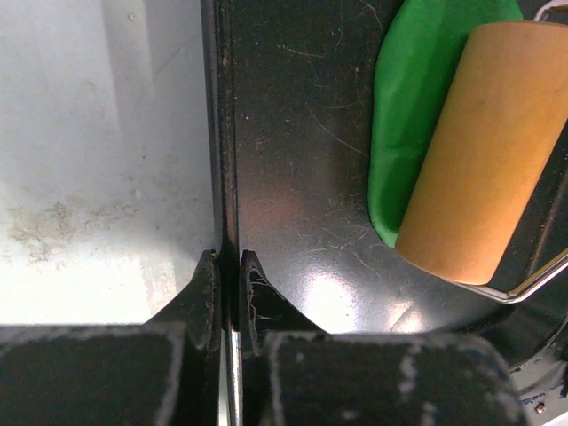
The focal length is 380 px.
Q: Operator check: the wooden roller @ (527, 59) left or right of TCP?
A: right
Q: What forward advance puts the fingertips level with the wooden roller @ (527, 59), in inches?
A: 1.6 inches
